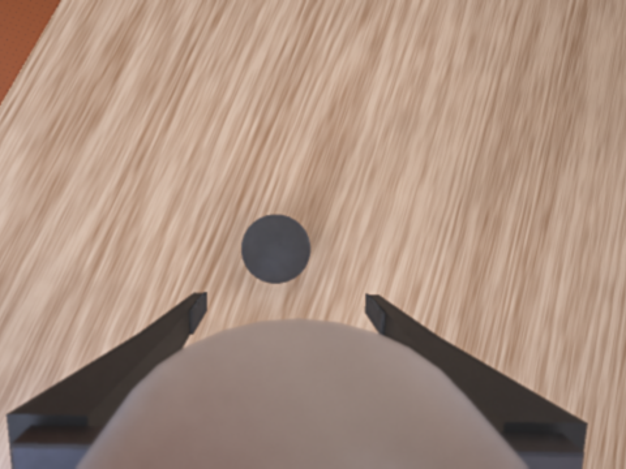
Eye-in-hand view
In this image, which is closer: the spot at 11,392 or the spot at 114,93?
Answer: Of the spot at 11,392 and the spot at 114,93, the shallower in depth is the spot at 11,392.
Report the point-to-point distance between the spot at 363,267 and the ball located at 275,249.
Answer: A straight line from the spot at 363,267 to the ball located at 275,249 would be 78 mm long.
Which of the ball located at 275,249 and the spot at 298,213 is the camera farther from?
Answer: Between the ball located at 275,249 and the spot at 298,213, the object deeper in the scene is the spot at 298,213.
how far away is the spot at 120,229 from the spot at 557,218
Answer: distance from the spot at 557,218 to the spot at 120,229 is roughly 315 mm
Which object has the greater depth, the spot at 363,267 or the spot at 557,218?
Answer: Of the spot at 363,267 and the spot at 557,218, the camera is farther from the spot at 557,218.
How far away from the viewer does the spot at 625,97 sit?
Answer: The range from the camera to the spot at 625,97 is 329 mm.
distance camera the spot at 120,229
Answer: The z-distance from the camera to the spot at 120,229 is 223 mm.
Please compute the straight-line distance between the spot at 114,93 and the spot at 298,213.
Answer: The spot at 114,93 and the spot at 298,213 sit about 151 mm from each other.
